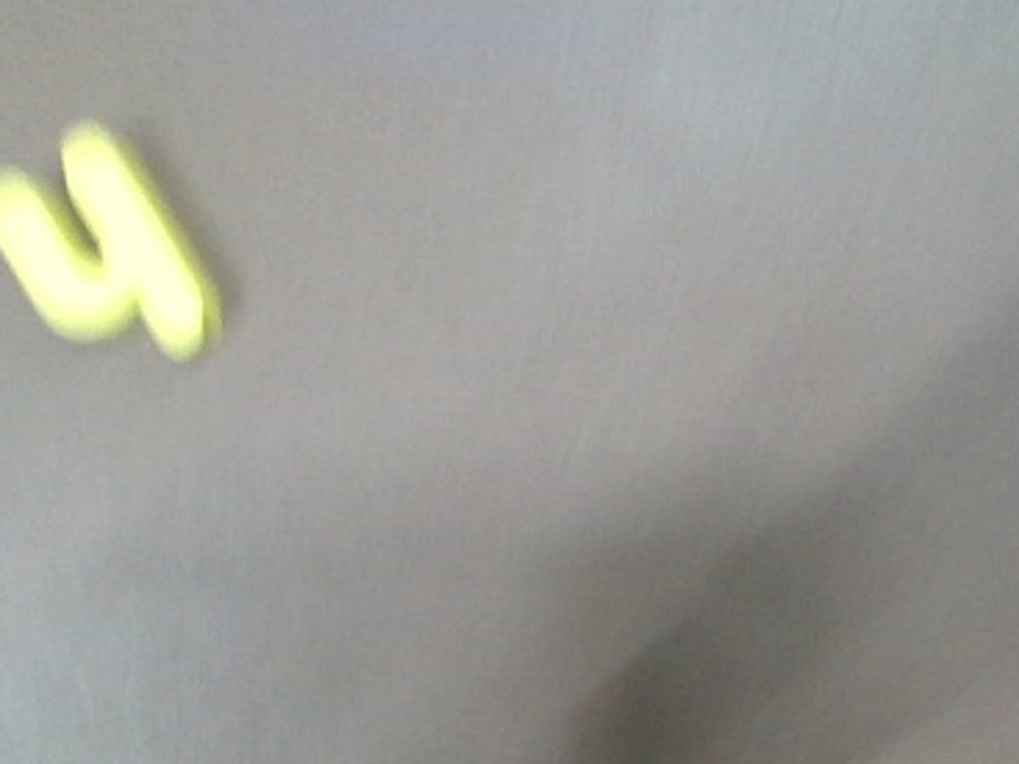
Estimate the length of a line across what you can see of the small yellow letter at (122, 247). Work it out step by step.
Actual size ≈ 2.7 cm
Opposite edges: (31, 302), (172, 218)
Size in the image = √((172 - 31)² + (302 - 218)²) = 164 px
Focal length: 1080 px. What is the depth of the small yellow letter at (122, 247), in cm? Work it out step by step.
Depth = focal length · actual size / size in the image = 1080 · 2.7 / 164 = 17.8 cm
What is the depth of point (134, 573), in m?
0.184
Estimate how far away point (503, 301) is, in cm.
17.5
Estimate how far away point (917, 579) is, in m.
0.183
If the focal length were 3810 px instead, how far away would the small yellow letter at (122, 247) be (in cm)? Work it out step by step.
Depth = focal length · actual size / size in the image = 3810 · 2.7 / 164 = 62.7 cm
